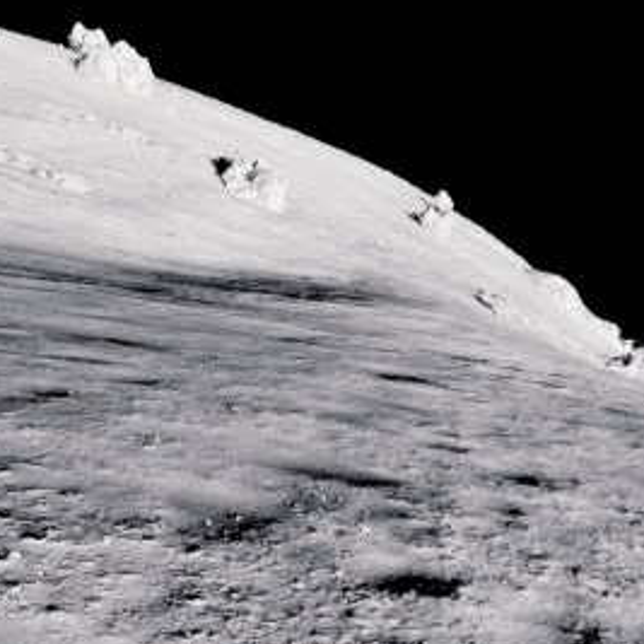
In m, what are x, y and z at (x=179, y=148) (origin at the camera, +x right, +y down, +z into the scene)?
(-11.03, -13.21, 68.95)

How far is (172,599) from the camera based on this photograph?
3493 millimetres

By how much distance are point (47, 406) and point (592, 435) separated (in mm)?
8345

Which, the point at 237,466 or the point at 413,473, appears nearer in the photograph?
the point at 237,466

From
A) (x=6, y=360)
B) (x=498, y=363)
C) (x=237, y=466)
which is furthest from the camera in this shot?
(x=498, y=363)

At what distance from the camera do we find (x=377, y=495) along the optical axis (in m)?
5.89

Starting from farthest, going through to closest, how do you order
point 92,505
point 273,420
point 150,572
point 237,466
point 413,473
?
1. point 273,420
2. point 413,473
3. point 237,466
4. point 92,505
5. point 150,572

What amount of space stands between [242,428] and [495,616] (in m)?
3.55

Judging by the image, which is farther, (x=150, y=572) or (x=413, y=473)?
(x=413, y=473)

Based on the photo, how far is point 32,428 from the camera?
5.88 metres

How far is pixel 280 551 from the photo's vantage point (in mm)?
4355

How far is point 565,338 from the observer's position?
68.9m

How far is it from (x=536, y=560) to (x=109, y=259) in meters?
32.3

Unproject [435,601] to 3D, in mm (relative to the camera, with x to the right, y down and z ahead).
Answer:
(636, 1569, 4084)

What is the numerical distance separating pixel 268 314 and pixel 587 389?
26.6 feet

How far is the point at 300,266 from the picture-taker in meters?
50.0

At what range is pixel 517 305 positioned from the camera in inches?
2750

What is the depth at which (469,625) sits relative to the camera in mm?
3856

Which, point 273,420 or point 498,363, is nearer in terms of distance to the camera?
point 273,420

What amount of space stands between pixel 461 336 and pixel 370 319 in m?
3.42

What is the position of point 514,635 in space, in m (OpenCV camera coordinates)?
(1.04, 1.69, 3.85)

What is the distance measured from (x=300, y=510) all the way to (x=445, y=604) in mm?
1389

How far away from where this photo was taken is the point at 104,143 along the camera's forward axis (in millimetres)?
61754
